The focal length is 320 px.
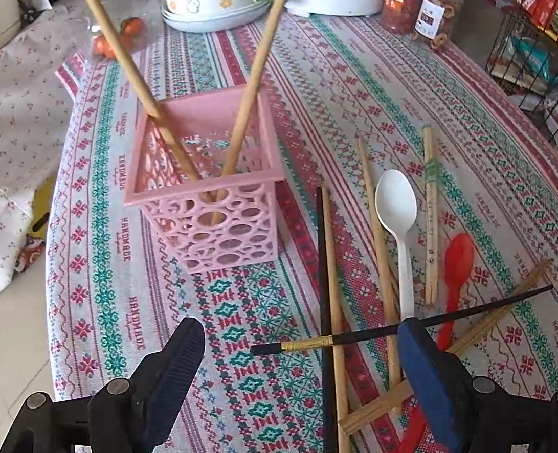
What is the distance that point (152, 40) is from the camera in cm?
39.7

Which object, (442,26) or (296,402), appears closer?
(296,402)

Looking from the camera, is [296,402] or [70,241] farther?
[70,241]

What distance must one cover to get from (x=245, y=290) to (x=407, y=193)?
14.9 cm

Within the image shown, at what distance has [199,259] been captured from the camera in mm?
205

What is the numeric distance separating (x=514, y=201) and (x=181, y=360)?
319mm

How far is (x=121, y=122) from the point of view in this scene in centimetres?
30.1

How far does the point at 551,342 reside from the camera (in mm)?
173

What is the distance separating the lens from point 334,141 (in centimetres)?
28.6

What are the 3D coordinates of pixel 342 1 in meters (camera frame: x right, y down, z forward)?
(0.088, -0.344, 0.382)

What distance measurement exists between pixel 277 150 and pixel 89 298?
0.186m

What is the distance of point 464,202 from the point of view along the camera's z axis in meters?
0.251

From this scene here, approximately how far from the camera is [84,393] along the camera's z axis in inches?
6.77

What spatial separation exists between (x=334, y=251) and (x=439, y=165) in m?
0.145

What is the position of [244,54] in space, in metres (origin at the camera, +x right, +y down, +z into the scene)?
(-0.048, -0.224, 0.364)

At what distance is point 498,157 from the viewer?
11.05 inches

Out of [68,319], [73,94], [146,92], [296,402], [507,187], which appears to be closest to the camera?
[146,92]

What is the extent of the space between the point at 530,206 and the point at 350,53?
0.294 meters

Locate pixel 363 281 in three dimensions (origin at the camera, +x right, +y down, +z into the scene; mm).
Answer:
(61, 40, 217)

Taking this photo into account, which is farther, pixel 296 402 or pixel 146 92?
pixel 296 402

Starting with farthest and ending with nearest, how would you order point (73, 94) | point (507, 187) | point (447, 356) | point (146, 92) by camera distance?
point (73, 94), point (507, 187), point (146, 92), point (447, 356)

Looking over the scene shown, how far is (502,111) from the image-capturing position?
320mm

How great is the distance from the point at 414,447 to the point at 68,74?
0.701m
